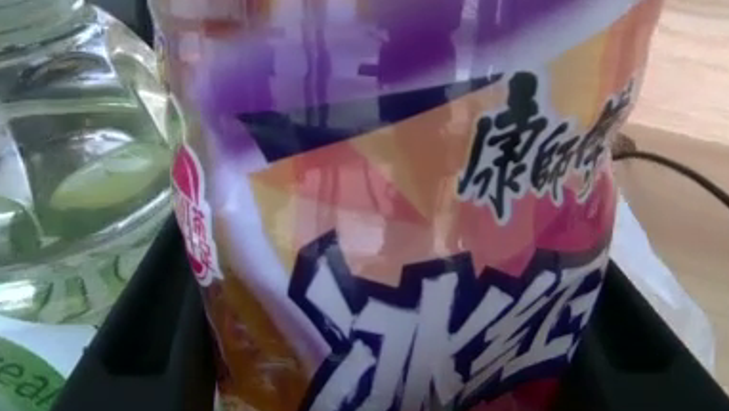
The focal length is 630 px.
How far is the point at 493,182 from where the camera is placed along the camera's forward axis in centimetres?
6.6

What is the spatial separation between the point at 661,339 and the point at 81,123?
90 mm

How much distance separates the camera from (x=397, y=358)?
0.074m

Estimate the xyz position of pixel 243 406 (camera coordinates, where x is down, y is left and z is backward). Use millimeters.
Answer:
(29, 17, -89)

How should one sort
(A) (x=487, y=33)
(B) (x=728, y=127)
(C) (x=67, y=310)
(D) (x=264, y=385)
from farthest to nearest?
1. (B) (x=728, y=127)
2. (C) (x=67, y=310)
3. (D) (x=264, y=385)
4. (A) (x=487, y=33)

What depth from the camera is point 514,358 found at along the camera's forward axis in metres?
0.078

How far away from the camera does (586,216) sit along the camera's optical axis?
7.3cm

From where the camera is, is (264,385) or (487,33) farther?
(264,385)

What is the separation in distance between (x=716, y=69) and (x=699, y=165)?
6.2 centimetres

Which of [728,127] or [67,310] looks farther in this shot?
[728,127]

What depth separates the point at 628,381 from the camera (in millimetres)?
79

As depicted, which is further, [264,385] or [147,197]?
[147,197]

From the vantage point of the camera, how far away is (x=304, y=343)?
74mm

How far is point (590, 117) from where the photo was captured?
0.067 metres

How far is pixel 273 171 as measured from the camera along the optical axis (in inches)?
2.58

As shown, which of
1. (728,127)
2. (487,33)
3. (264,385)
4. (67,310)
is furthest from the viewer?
(728,127)

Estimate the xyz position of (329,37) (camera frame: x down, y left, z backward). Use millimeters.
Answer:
(-15, 3, -58)

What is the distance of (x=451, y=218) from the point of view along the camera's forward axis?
6.6 centimetres

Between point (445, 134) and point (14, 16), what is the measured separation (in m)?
0.068

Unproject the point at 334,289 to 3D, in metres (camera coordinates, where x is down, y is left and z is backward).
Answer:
(0.009, 0.003, -0.070)

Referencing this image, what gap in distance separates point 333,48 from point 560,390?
5.9cm

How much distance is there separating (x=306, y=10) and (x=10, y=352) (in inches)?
3.37

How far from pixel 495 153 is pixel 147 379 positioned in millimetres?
49
